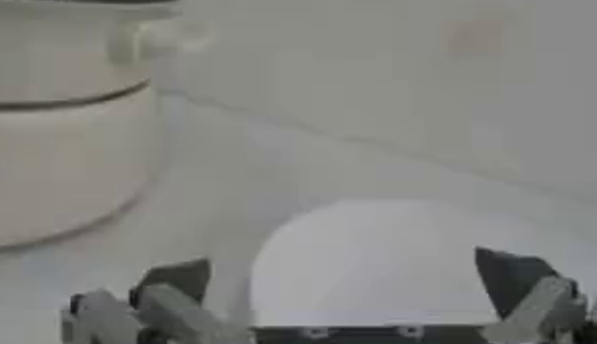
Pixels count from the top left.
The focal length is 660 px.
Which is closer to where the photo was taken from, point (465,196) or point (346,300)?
Point (346,300)

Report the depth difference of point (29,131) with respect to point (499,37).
-11.3 inches

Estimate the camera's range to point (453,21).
26.0 inches

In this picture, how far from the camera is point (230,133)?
26.6 inches

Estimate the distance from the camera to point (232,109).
29.5 inches

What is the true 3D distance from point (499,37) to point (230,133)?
11.5 inches

